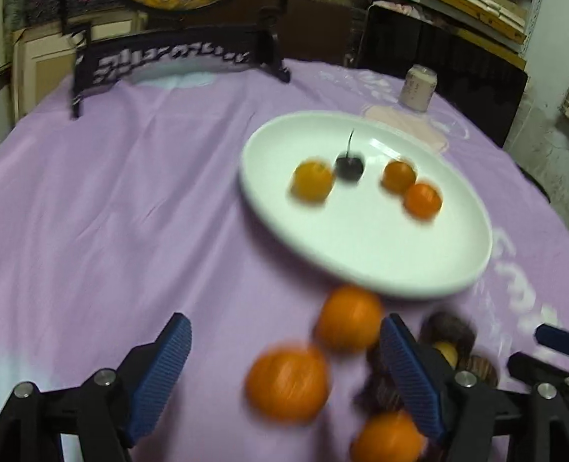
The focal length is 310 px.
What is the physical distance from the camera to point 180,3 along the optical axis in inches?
14.85

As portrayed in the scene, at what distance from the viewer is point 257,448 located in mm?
136

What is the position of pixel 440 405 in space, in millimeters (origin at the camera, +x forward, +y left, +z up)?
(65, -42, -46)

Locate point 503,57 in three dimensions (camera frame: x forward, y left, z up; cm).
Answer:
(106.7, -109.8, 87.7)

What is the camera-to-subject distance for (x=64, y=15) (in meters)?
0.28

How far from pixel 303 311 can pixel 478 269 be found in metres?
0.15

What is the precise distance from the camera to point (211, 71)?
52.0 centimetres

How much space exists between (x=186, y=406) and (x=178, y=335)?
73 millimetres

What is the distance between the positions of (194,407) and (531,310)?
0.32m

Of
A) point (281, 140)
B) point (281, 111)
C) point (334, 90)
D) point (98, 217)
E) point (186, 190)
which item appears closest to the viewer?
point (98, 217)

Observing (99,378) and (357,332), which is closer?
(99,378)

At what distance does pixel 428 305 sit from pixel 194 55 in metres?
0.53

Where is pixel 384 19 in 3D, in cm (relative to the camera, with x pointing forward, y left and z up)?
(95.0, -38.9, 82.9)

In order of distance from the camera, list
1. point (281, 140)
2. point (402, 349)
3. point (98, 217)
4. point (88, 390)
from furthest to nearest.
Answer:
point (281, 140) > point (98, 217) > point (402, 349) > point (88, 390)

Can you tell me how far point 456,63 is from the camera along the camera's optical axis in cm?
107.4

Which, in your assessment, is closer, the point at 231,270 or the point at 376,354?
the point at 376,354

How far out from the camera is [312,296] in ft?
0.70

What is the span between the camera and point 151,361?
0.08 metres

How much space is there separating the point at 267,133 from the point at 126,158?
150 mm

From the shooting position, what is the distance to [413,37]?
99.9 centimetres

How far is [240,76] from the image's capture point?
0.52 m

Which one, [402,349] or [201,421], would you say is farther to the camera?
[201,421]

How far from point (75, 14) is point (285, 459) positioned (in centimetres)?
145.9
